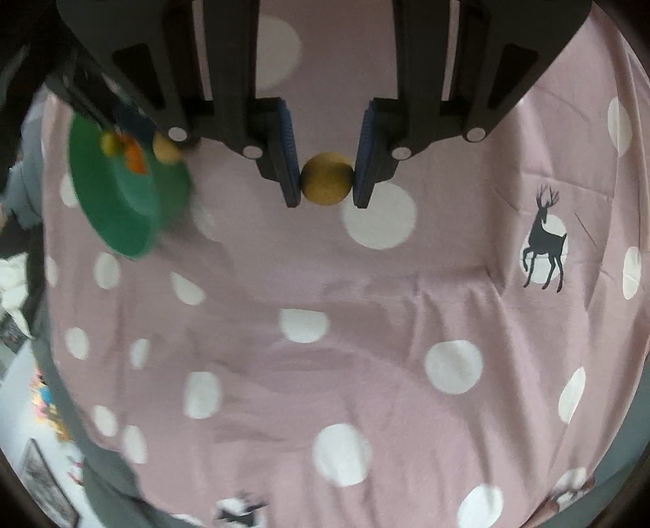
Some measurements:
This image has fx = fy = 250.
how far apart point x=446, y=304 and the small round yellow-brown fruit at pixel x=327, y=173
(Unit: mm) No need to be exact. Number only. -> 188
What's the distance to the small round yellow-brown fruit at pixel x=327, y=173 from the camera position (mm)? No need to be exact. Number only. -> 111
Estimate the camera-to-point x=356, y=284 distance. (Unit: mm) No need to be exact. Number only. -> 261
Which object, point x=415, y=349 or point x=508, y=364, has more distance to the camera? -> point x=415, y=349
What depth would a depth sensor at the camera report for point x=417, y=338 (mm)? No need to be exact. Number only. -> 252
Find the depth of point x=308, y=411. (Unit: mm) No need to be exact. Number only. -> 246
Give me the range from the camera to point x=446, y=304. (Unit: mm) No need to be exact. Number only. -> 227
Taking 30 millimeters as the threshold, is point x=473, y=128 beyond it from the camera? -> yes
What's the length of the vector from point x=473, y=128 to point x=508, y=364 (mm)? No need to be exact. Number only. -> 237
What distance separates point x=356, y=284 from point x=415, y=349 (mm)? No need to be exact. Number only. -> 103
